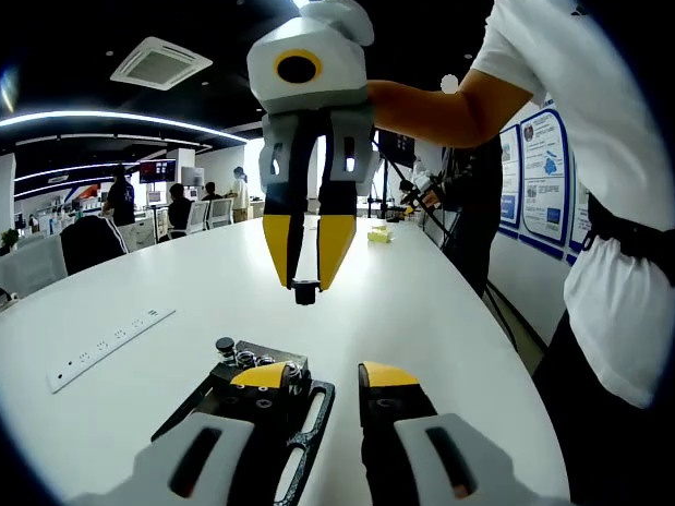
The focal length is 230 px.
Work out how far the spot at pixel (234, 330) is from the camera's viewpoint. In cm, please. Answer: 30.2 centimeters
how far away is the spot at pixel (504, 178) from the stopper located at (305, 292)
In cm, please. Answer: 289.6 centimeters
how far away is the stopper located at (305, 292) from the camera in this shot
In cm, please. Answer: 14.3 centimeters
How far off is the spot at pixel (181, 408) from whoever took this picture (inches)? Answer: 5.7 inches
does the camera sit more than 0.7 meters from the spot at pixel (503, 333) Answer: no
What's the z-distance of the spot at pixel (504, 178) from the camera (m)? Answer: 2.059 meters
